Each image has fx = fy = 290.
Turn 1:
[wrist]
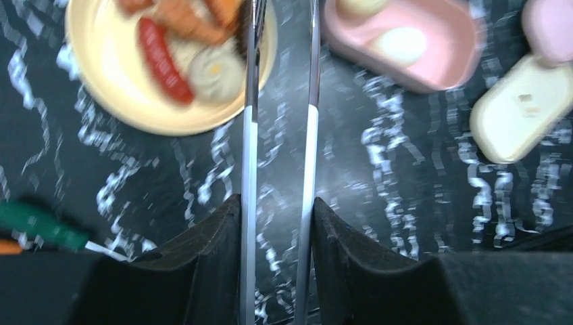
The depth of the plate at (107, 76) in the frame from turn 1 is 300 millimeters.
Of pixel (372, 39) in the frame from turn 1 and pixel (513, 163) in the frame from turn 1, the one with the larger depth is pixel (513, 163) in the frame from turn 1.
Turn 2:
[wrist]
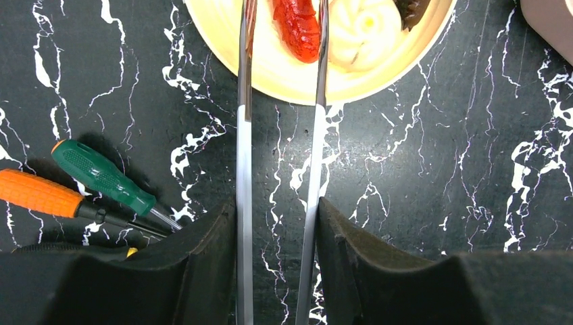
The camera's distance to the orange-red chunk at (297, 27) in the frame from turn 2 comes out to 207 millimeters.
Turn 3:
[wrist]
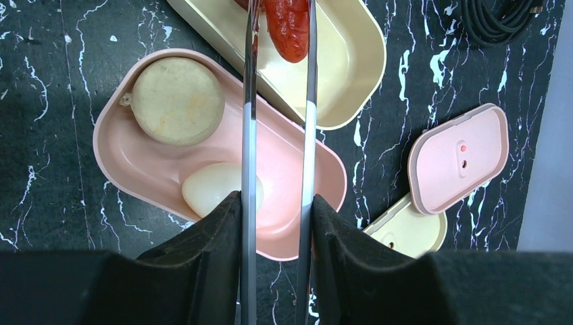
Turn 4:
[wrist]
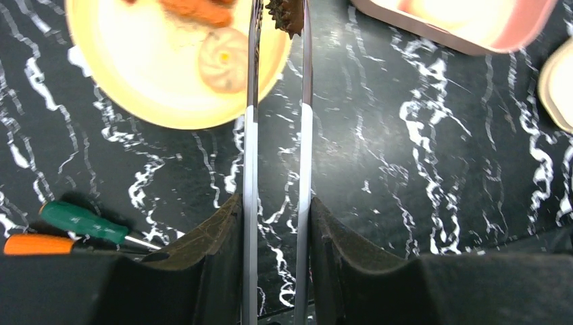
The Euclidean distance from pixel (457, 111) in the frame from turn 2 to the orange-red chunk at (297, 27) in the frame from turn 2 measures 164 millimeters.
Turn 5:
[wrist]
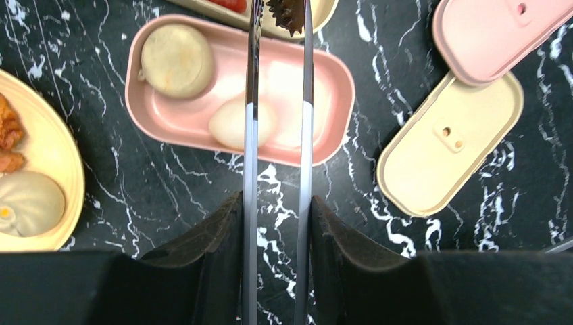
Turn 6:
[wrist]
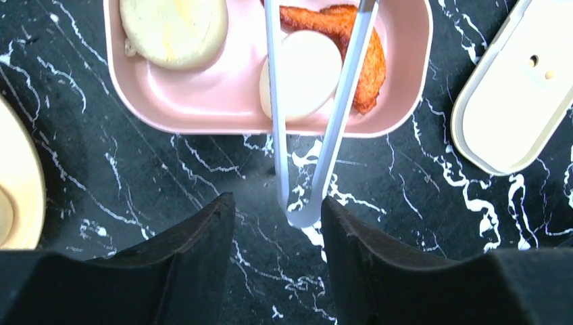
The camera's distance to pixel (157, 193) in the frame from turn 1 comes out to 330 millimeters.
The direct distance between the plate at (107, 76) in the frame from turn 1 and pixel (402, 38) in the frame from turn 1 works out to 317 millimeters.
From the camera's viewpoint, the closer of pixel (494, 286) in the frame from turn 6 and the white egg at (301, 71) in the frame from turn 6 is pixel (494, 286) in the frame from turn 6.
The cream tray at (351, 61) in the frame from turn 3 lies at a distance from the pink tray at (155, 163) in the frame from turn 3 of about 191 millimeters.
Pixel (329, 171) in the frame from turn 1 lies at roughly 367 millimeters from the camera.
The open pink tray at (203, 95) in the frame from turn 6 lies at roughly 201 millimeters from the camera.
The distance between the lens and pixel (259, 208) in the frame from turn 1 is 354 millimeters.
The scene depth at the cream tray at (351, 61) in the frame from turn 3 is 268 millimeters.
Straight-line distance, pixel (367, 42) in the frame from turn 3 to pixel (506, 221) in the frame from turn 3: 394 millimeters.
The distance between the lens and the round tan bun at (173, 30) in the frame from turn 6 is 154 millimeters.
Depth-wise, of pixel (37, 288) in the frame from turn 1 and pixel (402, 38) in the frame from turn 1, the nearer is pixel (37, 288) in the frame from turn 1.
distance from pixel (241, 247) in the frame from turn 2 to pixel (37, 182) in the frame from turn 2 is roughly 215 millimeters
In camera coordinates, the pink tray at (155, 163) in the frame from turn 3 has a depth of 221 millimeters.
